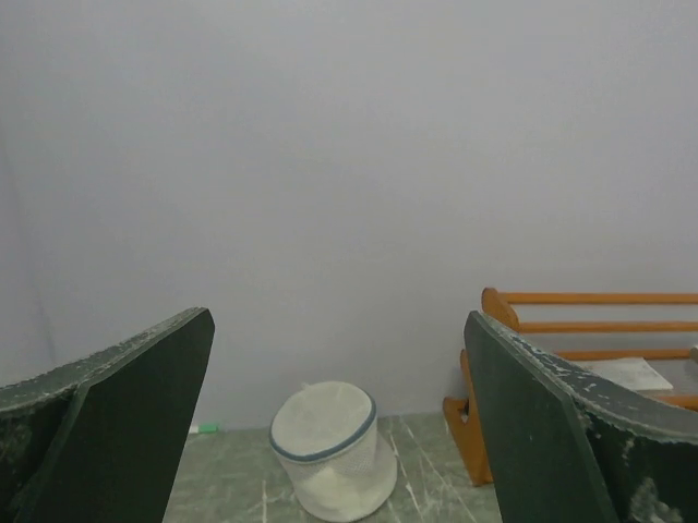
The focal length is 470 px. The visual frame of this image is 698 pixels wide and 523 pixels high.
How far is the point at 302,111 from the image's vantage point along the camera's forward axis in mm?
661

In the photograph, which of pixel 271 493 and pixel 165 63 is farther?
pixel 271 493

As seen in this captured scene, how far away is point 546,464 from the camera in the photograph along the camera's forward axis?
0.086 metres

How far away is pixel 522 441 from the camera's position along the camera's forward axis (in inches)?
3.84

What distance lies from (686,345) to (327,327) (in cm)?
66.0

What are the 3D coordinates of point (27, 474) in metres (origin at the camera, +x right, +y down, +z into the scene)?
(-0.046, 0.031, 0.067)

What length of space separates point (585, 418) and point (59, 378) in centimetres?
9.4

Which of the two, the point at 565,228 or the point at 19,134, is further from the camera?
the point at 565,228

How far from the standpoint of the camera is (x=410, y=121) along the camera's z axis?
692mm

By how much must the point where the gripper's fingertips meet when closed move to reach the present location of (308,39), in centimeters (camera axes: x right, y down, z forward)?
(-5.0, -31.4, 47.8)

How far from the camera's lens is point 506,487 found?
109 millimetres

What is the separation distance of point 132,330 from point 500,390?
0.735m

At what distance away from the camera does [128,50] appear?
0.598 metres

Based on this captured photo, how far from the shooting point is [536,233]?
0.802 m

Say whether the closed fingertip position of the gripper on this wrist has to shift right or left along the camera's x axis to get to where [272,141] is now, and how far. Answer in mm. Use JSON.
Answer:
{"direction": "left", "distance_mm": 105}

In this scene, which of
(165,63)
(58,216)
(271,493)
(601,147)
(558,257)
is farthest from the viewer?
(558,257)

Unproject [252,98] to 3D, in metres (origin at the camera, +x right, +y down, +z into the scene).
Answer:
(-0.131, -0.222, 0.644)

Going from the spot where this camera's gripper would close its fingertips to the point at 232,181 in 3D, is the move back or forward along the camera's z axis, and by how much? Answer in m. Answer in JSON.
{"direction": "forward", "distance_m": 0.533}

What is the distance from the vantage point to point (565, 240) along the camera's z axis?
0.818 meters

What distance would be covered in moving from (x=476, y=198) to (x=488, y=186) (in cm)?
2.7

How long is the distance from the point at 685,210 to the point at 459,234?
0.434m

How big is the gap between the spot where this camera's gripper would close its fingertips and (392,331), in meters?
0.686

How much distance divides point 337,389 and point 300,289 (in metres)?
0.169

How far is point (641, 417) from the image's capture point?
2.66 inches

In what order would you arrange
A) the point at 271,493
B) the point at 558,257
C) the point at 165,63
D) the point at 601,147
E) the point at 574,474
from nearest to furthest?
the point at 574,474, the point at 165,63, the point at 271,493, the point at 601,147, the point at 558,257

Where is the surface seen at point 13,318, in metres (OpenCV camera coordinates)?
(-0.437, 0.075, 0.614)

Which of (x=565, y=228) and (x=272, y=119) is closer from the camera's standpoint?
(x=272, y=119)
